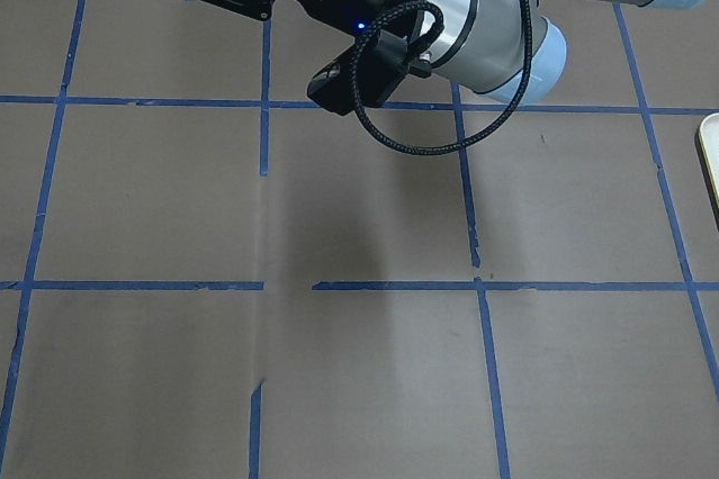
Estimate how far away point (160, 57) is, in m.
0.995
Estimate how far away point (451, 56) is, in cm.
58.3
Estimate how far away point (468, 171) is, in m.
0.934
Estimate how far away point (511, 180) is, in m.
0.937
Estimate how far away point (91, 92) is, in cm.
96.9
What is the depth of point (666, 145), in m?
0.965
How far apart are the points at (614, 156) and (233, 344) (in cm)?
51.0
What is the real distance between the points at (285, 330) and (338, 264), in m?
0.094
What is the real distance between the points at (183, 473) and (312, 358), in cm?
16.8
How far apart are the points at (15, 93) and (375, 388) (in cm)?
55.7
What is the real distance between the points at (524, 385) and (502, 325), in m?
0.065
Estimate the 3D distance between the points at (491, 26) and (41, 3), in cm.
68.7
